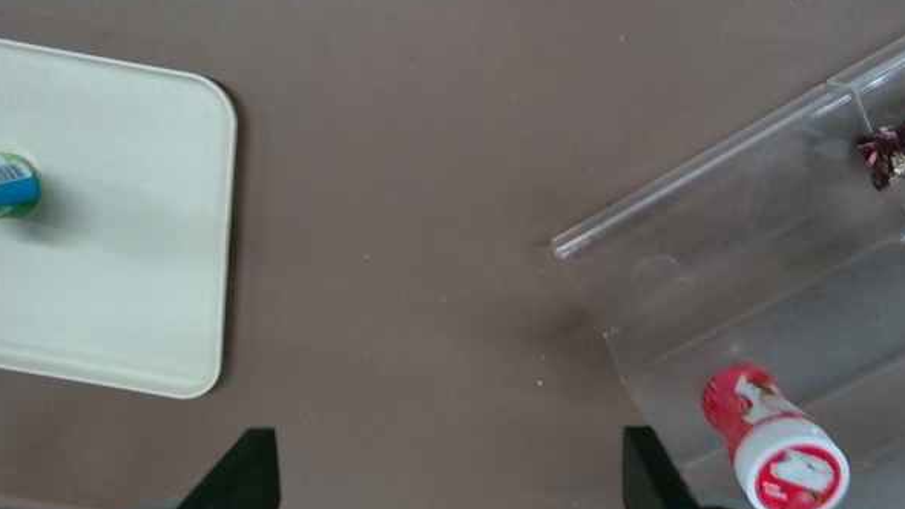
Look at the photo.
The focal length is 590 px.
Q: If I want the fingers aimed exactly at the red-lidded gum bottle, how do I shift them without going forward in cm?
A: Right: 15.7 cm; down: 7.8 cm
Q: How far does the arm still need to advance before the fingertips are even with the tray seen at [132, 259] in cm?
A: Approx. 31.5 cm
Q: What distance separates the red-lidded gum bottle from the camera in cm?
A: Approx. 30.6 cm
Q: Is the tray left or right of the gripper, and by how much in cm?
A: Left: 27.8 cm
